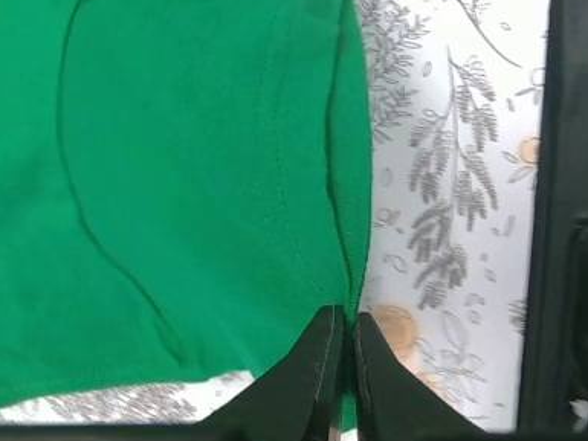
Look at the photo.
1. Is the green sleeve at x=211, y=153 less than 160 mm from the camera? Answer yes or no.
no
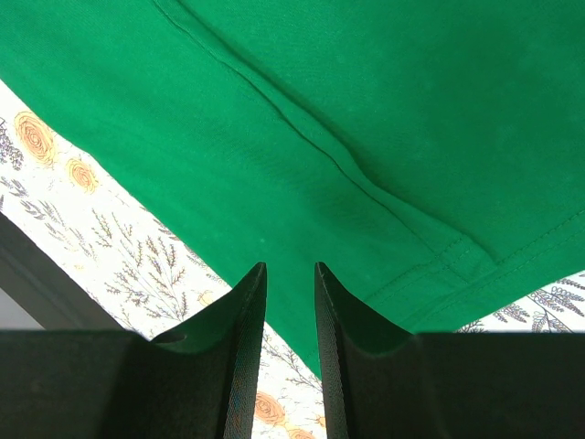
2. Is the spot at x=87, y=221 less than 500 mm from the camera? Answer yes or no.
yes
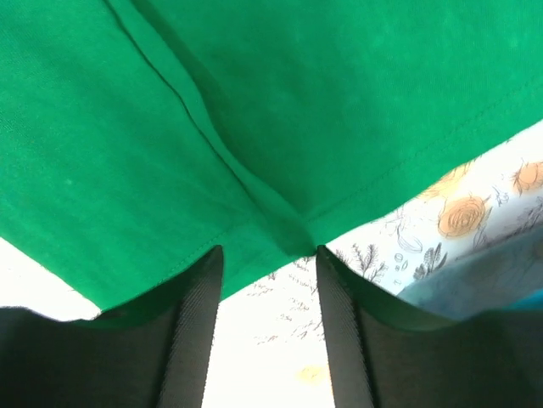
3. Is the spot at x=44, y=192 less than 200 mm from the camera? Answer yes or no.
yes
